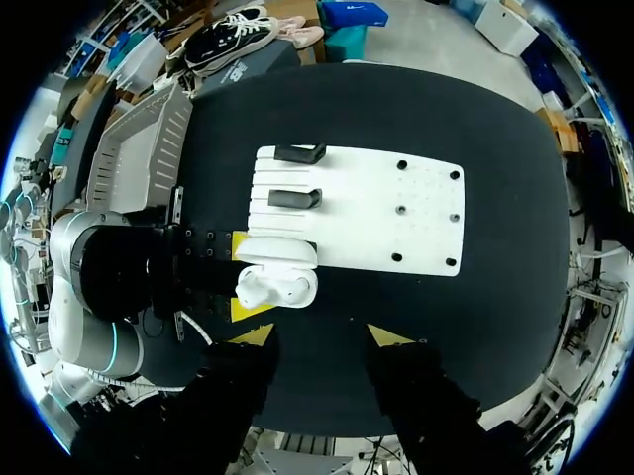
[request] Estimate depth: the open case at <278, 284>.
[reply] In camera coordinates, the open case at <278, 284> has a depth of 12.1 centimeters.
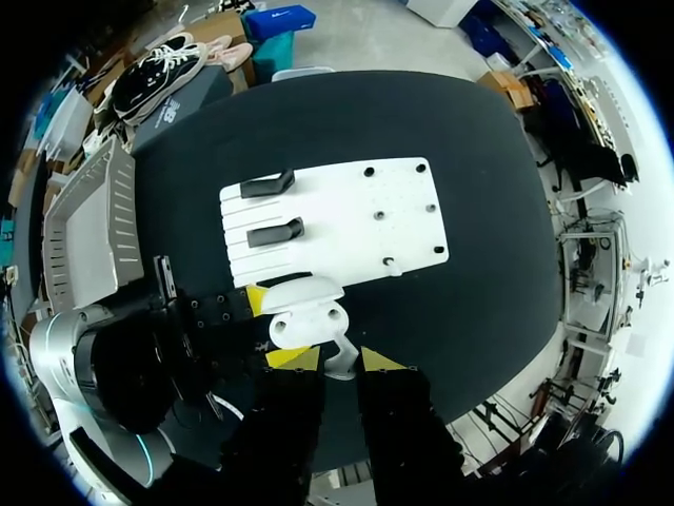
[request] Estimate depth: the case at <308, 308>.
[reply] In camera coordinates, the case at <308, 308> has a depth of 13.2 centimeters.
